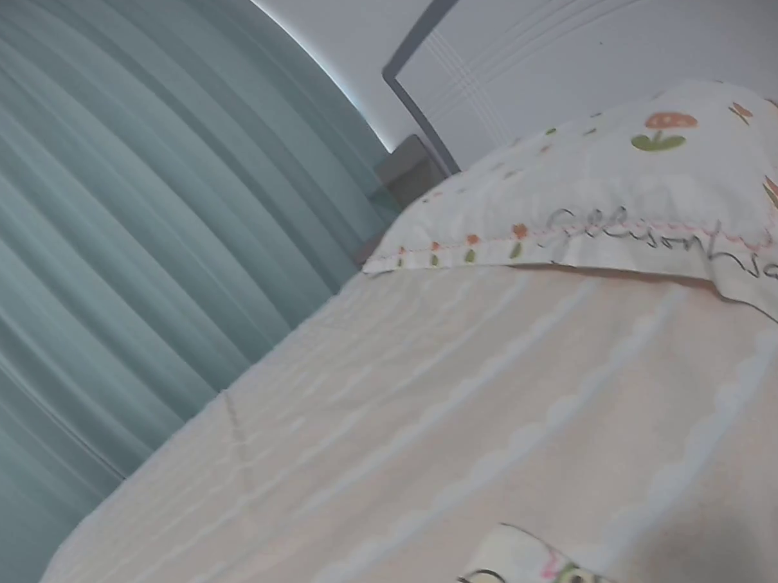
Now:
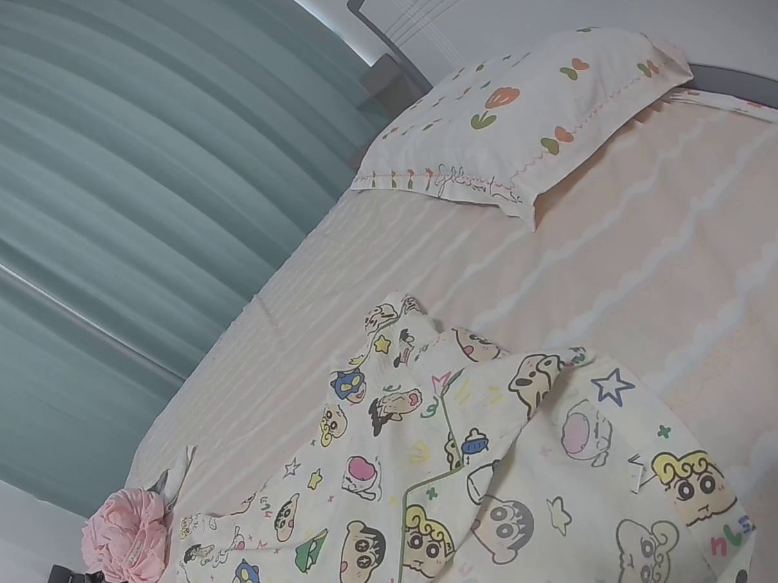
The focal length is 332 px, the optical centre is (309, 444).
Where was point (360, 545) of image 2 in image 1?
out of view
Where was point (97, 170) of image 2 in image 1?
[76, 213]
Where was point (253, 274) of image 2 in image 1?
[228, 365]
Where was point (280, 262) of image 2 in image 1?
[260, 355]
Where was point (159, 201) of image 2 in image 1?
[135, 263]
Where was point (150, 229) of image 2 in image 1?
[119, 294]
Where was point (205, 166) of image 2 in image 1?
[194, 234]
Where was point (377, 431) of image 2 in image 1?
out of view
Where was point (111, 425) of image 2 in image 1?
[37, 513]
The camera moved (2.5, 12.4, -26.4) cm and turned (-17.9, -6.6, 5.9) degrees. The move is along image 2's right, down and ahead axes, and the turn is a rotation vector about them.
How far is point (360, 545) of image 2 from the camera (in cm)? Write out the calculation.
In image 1: out of view, so can't triangulate
Depth by eye ≈ 25.6 cm
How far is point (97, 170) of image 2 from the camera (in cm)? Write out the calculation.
In image 1: (76, 213)
Lens distortion: too large to triangulate
Depth by eye ≈ 96.8 cm
